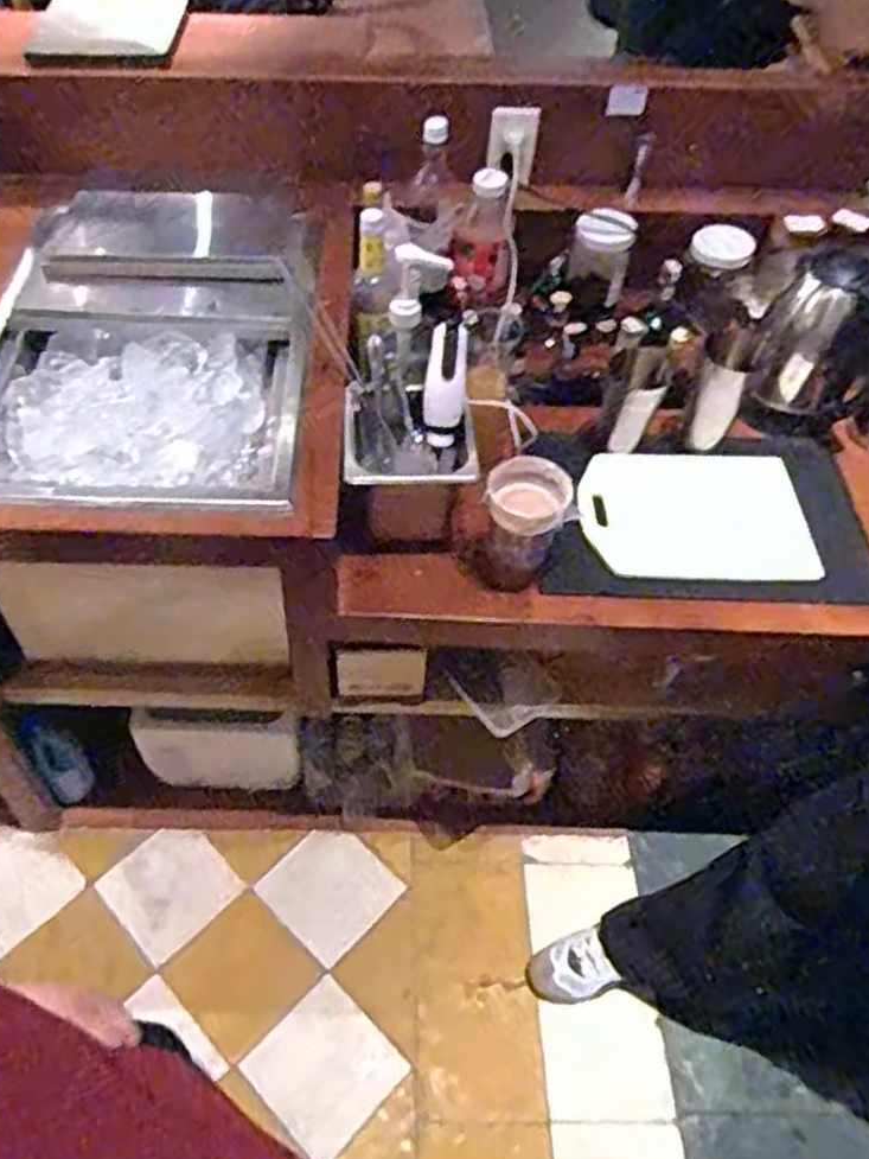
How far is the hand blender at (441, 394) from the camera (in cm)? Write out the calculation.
Edges: (445, 322), (444, 450)
True size ≈ 15.8 cm
Size in pixels = √((445 − 444)² + (450 − 322)²) = 128 px
Focal length ≈ 870 px
Distance from the camera = focal length × true size ÷ size in pixels = 870 × 15.8 ÷ 128 = 107.4 cm
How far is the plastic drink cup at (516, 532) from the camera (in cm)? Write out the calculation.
Edges: (517, 455), (517, 592)
True size ≈ 16.9 cm
Size in pixels = 592 − 455 = 137 px
Distance from the camera = focal length × true size ÷ size in pixels = 870 × 16.9 ÷ 137 = 107.3 cm
